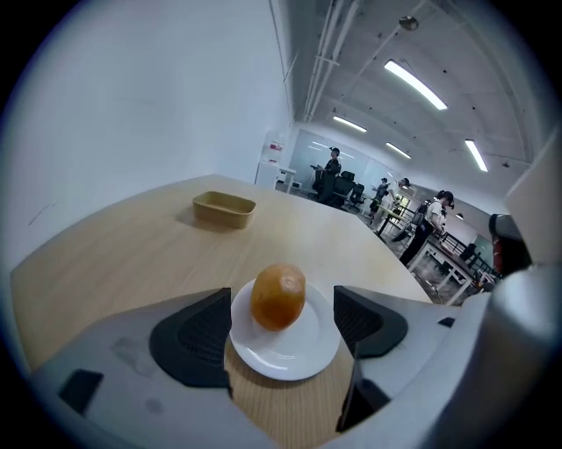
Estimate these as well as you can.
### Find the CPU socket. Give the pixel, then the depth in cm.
I don't see any CPU socket in this image.

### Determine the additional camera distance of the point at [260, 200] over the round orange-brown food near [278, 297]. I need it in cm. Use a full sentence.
Depth-wise, the point at [260, 200] exceeds the round orange-brown food near [278, 297] by 42.4 cm.

